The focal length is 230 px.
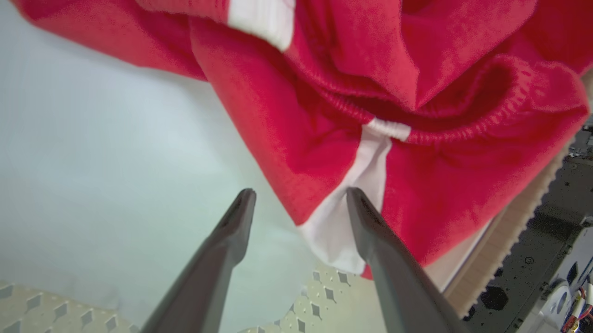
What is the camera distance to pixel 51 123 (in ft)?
0.356

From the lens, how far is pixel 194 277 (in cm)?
6.3

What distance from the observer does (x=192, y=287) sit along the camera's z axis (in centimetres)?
6.0

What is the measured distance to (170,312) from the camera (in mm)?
55
